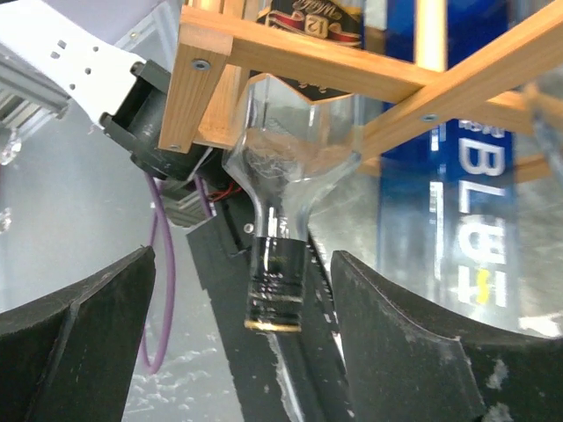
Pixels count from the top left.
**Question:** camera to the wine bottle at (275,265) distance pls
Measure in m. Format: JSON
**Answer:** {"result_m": 0.192}

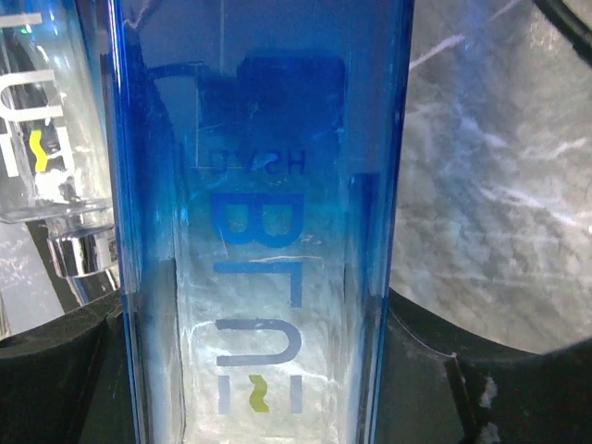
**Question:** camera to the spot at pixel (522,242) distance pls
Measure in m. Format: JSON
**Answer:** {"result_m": 0.158}

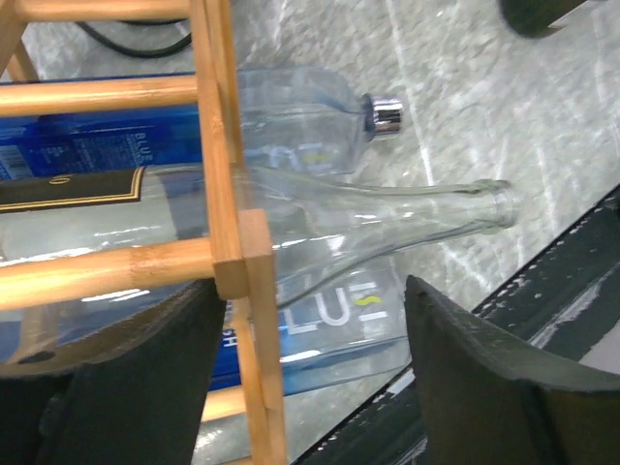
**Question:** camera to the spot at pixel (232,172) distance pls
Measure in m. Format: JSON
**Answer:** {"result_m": 0.157}

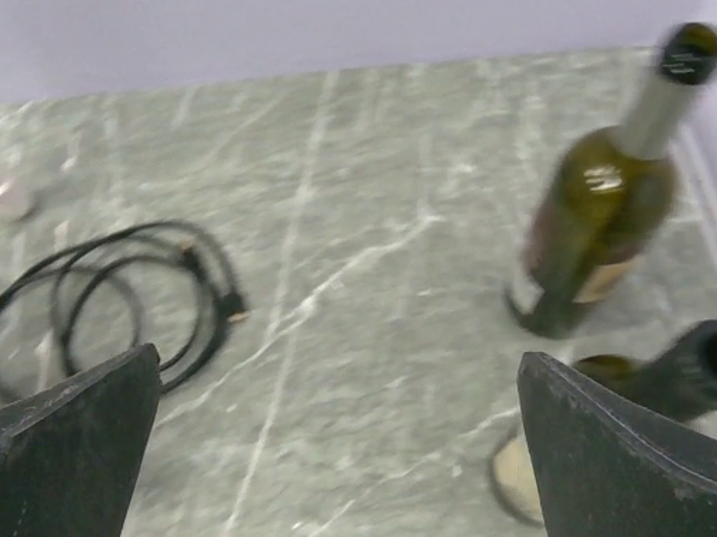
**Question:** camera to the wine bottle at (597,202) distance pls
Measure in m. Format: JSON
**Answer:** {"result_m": 0.356}

